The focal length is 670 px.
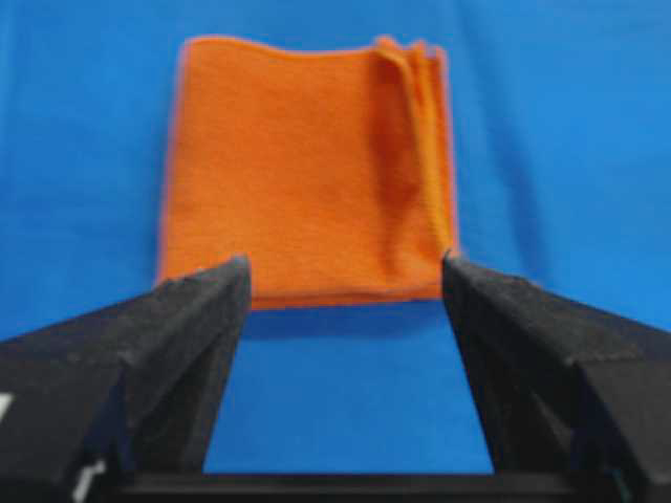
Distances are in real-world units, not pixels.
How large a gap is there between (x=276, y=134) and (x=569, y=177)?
6.21 inches

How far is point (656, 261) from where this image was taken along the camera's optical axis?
323 mm

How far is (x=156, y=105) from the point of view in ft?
1.28

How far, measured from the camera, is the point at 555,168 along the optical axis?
35.1cm

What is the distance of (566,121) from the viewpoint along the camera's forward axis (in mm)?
363

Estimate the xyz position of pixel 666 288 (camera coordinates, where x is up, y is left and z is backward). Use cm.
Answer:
(-2.0, -16.4, -31.7)

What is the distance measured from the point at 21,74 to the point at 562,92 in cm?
32.0

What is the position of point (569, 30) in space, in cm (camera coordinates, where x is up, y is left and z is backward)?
(12.7, -14.4, -38.9)

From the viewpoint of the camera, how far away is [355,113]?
367 millimetres

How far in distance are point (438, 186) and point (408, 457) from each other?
0.13 meters

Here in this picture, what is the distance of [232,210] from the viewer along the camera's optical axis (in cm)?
34.9

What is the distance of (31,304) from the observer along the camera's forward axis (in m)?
0.34

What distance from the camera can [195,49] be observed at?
390 millimetres

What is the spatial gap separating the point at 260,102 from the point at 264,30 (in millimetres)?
58

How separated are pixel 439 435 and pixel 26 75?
318 mm

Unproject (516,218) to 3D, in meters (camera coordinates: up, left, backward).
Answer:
(0.015, -0.098, -0.339)

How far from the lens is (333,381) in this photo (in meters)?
0.32

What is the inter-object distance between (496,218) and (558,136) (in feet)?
0.20
